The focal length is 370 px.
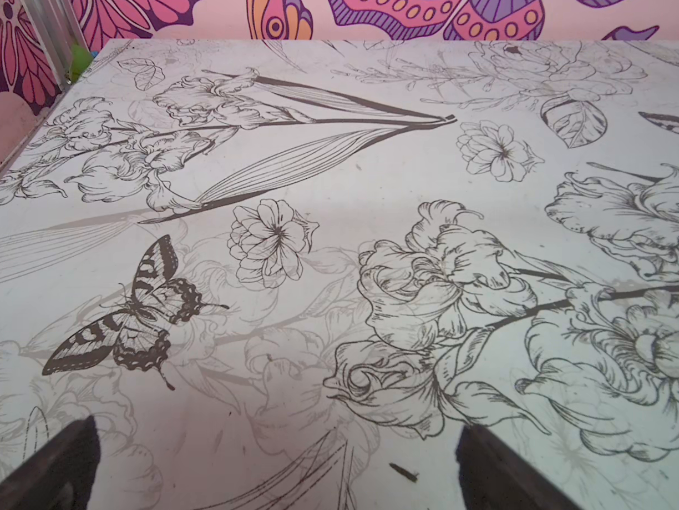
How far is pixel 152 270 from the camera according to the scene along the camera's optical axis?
0.201 m

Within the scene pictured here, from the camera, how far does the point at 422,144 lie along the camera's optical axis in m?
0.288

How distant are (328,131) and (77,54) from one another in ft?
1.044

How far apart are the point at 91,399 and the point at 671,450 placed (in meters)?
0.246

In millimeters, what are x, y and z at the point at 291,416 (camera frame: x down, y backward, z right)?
(66, -168, -23)

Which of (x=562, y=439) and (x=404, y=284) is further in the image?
(x=404, y=284)

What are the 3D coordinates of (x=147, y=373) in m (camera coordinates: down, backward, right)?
(0.053, -0.169, -0.092)

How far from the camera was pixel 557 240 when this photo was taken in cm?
24.3

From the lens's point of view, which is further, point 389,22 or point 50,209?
point 389,22

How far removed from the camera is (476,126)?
0.307 m

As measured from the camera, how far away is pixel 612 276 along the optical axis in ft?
0.760

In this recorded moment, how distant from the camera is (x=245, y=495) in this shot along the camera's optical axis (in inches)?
5.85

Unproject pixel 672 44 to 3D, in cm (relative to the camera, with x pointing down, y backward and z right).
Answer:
(-18.9, -40.7, 31.1)

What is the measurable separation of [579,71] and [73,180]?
0.432 metres

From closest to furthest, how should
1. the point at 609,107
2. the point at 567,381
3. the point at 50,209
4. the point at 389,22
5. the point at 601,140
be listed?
the point at 567,381, the point at 50,209, the point at 601,140, the point at 609,107, the point at 389,22

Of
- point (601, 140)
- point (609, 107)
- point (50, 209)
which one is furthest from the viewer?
point (609, 107)

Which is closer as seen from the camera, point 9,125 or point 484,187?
point 484,187

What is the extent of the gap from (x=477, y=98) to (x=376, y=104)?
8.4 centimetres

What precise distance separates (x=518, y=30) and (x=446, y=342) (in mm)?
354

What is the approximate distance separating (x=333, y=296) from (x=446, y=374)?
63mm

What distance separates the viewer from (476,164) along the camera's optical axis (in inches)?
11.02

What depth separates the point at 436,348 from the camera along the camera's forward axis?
0.195 meters

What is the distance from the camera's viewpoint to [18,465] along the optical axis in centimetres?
14.1
